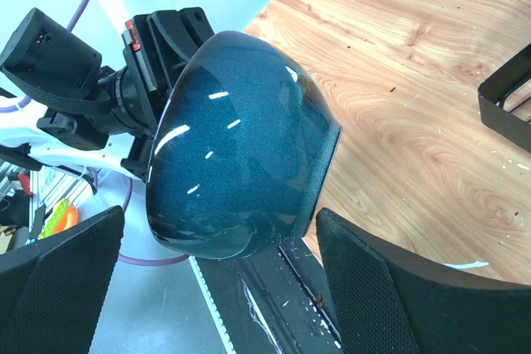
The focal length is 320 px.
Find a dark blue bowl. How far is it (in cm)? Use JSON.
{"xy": [249, 130], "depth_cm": 12.5}
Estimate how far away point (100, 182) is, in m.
0.77
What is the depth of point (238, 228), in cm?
13.4
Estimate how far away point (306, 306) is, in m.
0.37
